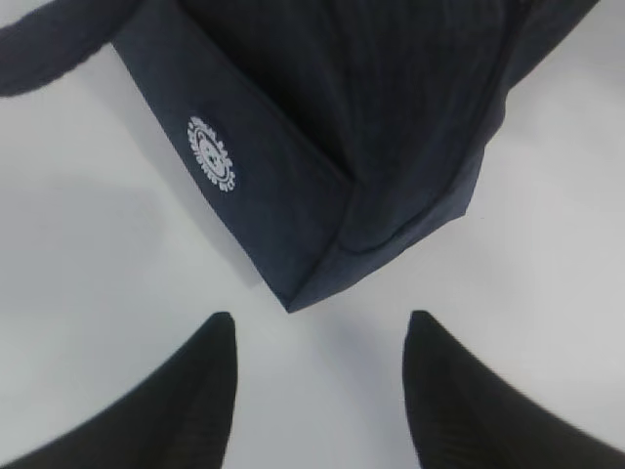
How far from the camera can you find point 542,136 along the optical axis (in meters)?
0.32

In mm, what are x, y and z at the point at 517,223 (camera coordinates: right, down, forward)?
(129, 3, 304)

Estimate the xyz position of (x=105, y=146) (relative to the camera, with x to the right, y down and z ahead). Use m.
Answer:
(-0.127, -0.044, 0.297)

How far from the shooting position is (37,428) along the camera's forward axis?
255 millimetres

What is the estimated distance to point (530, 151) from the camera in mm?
317

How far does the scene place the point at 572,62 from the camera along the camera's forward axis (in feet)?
1.10

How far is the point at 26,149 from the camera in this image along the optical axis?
293mm

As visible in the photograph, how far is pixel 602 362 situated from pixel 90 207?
316 millimetres

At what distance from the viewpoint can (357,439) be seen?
0.27 m

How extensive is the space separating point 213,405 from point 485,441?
5.2cm

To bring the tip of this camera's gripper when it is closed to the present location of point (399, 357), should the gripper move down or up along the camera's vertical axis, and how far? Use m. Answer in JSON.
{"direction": "down", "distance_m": 0.048}

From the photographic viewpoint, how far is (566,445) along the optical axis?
66 mm

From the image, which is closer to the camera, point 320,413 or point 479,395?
point 479,395

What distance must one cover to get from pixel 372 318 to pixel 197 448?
0.673 feet

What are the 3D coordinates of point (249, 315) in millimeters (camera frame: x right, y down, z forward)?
(-36, 56, 278)

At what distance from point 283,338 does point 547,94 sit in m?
0.24

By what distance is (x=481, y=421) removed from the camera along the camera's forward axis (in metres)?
0.07

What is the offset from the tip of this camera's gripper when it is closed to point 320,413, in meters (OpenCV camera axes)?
(0.002, 0.076, 0.147)

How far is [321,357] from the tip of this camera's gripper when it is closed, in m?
0.16

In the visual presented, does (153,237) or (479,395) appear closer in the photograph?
(479,395)

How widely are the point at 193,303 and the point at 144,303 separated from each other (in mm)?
28

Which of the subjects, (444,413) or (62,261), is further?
(62,261)

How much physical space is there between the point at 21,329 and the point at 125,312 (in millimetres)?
55

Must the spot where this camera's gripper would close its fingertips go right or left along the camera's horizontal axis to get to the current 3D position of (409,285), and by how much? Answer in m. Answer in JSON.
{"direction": "right", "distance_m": 0.056}

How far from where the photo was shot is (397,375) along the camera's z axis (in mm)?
276
